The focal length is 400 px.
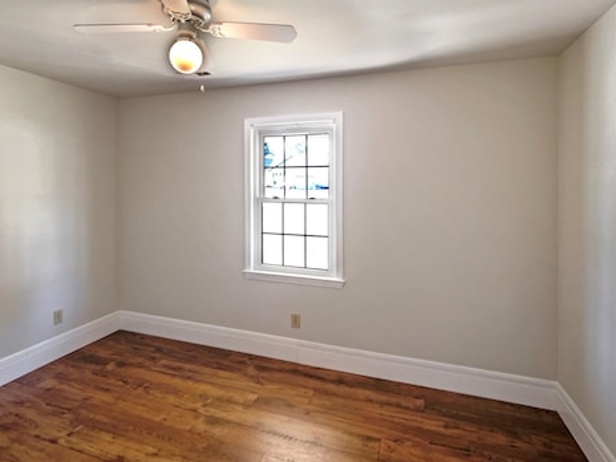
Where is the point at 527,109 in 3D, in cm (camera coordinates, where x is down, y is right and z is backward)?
(-80, 146, -294)

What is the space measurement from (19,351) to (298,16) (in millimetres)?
3187

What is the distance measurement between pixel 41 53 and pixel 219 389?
2.66 meters

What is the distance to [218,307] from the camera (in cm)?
371

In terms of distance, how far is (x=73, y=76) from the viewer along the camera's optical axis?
126 inches

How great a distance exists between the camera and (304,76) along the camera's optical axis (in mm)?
3279

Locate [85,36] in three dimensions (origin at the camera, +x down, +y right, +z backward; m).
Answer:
(-1.15, -1.33, -2.37)

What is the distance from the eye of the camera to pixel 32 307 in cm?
310

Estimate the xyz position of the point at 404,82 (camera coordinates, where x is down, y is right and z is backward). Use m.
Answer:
(-1.09, 0.70, -3.17)

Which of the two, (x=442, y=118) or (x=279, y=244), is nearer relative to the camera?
(x=442, y=118)

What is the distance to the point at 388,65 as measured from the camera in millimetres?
3044

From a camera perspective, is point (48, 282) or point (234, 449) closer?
point (234, 449)

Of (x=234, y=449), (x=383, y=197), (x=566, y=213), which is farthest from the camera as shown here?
(x=383, y=197)

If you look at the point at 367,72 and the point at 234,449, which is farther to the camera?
the point at 367,72

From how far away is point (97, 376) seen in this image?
299cm

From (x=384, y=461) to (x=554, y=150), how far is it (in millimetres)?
2281

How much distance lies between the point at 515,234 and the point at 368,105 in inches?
56.4

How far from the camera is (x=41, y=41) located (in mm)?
2432

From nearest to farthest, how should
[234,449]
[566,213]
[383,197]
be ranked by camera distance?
[234,449] < [566,213] < [383,197]

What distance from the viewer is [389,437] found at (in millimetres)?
2405

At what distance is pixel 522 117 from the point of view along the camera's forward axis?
2.94m

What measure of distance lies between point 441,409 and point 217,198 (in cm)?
253

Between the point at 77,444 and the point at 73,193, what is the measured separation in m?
2.27
